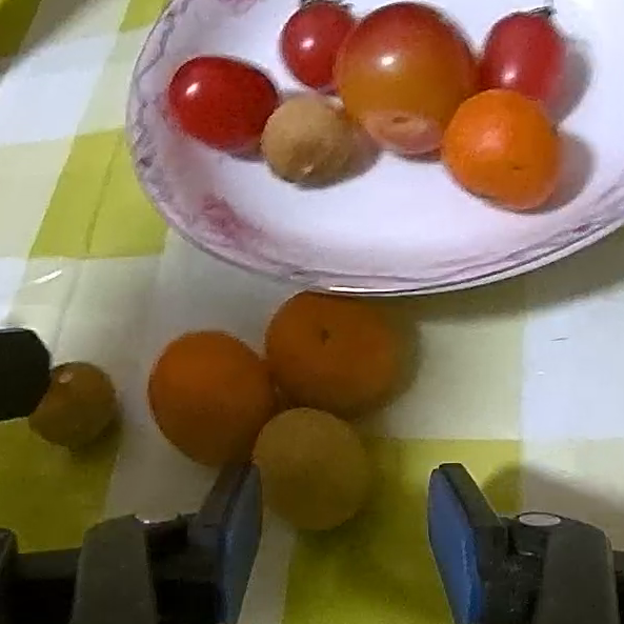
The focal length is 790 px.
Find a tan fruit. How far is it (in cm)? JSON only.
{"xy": [312, 469], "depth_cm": 17.4}
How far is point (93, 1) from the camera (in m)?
0.325
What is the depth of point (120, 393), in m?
0.221
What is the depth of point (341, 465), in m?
0.174
